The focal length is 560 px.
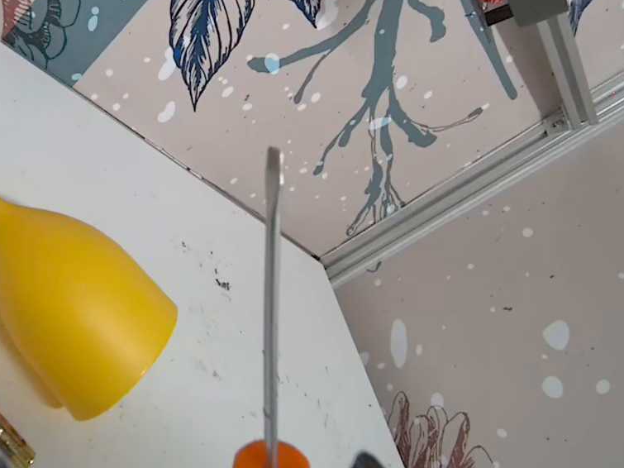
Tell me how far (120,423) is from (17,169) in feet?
0.596

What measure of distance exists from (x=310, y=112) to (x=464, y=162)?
0.302 metres

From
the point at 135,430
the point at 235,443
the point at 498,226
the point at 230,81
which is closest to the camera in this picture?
the point at 135,430

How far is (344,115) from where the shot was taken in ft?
2.454

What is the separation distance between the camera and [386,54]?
0.694 meters

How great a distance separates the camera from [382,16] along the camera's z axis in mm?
649

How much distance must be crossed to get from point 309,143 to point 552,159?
1.189 ft

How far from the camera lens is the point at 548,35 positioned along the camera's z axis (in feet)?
2.264

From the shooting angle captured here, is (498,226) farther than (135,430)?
Yes

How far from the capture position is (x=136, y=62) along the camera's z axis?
1.820ft

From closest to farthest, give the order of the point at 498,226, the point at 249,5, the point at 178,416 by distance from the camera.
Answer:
the point at 178,416 < the point at 249,5 < the point at 498,226

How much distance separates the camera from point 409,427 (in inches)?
34.64

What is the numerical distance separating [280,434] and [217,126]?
1.085 feet

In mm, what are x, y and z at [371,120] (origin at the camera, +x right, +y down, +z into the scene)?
(74, -145, 775)

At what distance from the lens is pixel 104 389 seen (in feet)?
0.937

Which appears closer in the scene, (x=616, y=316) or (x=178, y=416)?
(x=178, y=416)

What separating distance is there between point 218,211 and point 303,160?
0.558ft

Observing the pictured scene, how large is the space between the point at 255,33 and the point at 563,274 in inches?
20.36

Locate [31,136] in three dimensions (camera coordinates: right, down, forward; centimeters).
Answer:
(-22.3, -7.1, 40.5)

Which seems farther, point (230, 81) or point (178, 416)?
point (230, 81)

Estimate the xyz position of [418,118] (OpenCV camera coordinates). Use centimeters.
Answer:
(13.8, -15.2, 80.8)

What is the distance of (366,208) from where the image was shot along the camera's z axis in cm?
92.9

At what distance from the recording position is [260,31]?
23.40 inches
